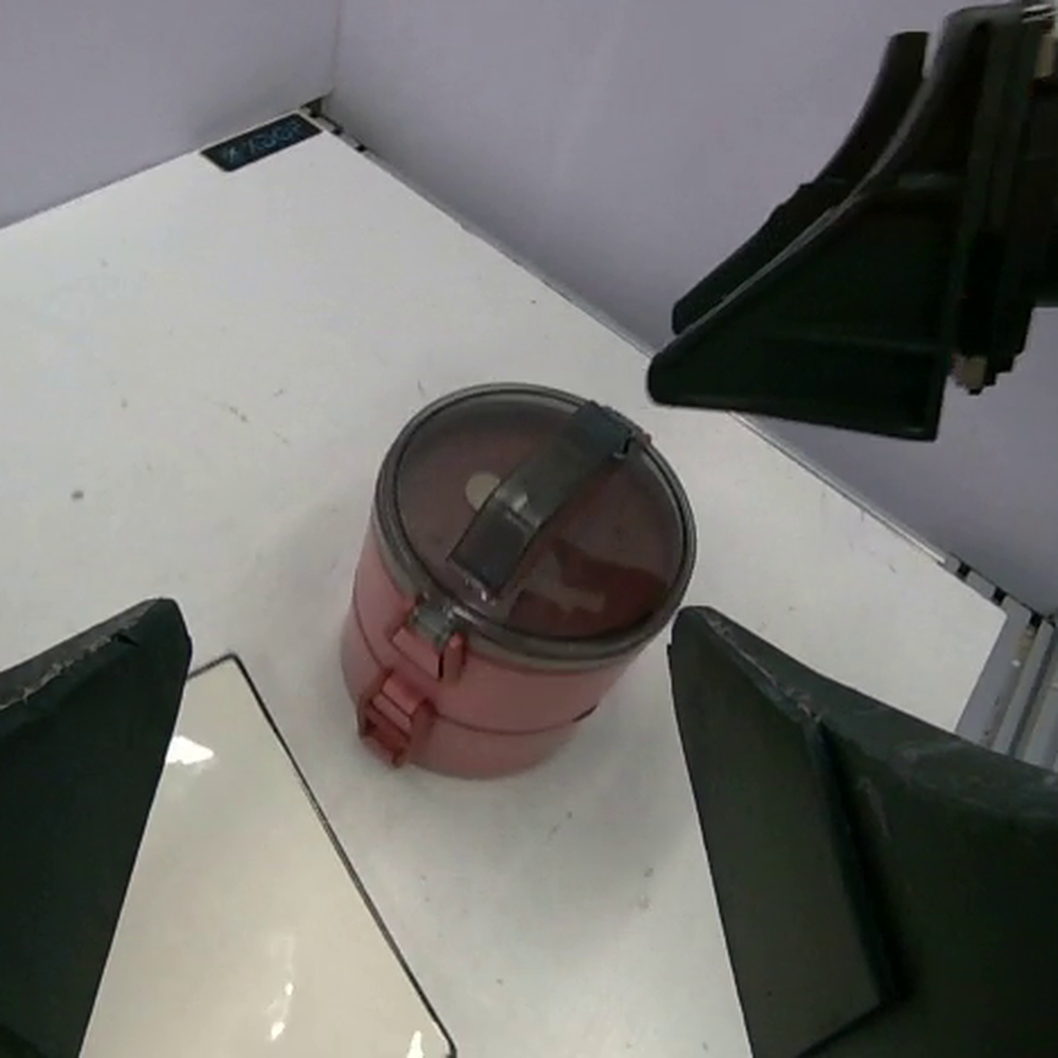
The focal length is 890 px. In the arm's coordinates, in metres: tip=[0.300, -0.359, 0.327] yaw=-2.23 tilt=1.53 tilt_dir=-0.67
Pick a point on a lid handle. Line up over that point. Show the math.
Lid handle: pixel (591, 446)
Where the gripper would land: (280, 969)
Error right in the image ~ 0.094 m
Error up in the image ~ 0.174 m
Image right, in the arm's axes = (cos(yaw), sin(yaw)) = (cos(-2.23), sin(-2.23)) = (-0.612, -0.790)
Image up, in the arm's axes = (-sin(yaw), cos(yaw)) = (0.790, -0.612)
Move = error right * image right + error up * image up = 0.094 * (-0.612, -0.790) + 0.174 * (0.790, -0.612) = (0.080, -0.181) m
Target = tip + move = (0.300, -0.359) + (0.080, -0.181) = (0.380, -0.540) m
Distance to move = sqrt(0.080**2 + (-0.181)**2) = 0.198 m
Lined up before the move (within 0.02 m)? 0.198 >= 0.02, so no
